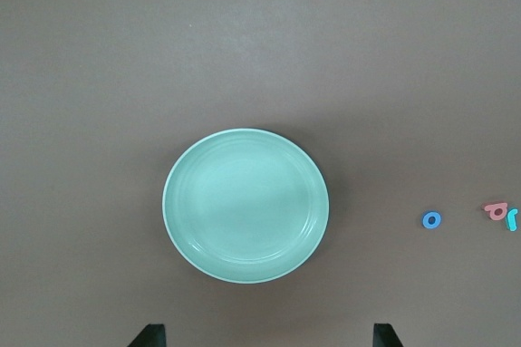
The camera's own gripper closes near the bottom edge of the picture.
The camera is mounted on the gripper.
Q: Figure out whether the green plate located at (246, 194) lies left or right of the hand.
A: left
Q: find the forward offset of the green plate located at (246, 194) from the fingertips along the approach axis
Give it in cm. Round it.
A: 28
